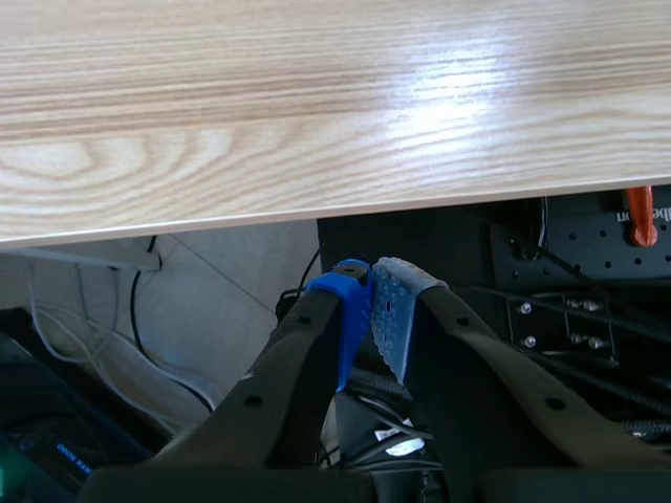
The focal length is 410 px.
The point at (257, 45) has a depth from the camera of 6in.
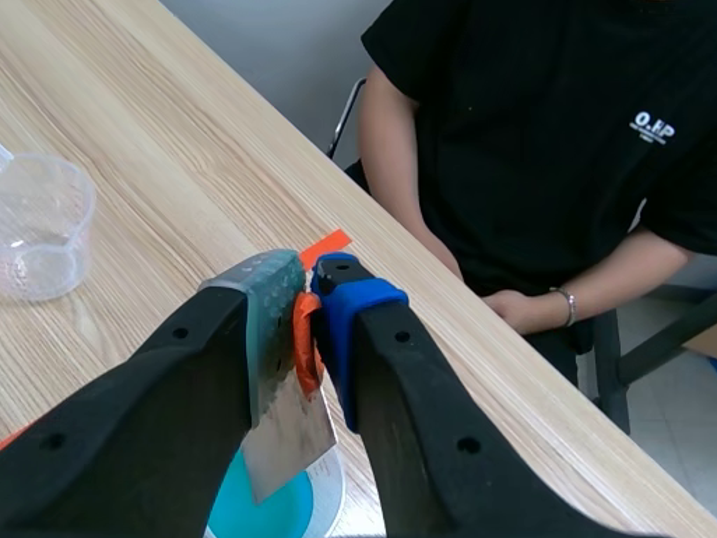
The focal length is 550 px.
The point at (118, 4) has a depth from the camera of 26in.
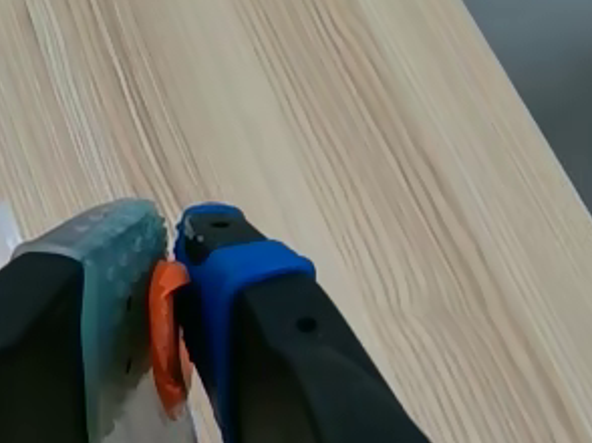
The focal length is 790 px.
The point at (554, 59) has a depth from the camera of 31in.
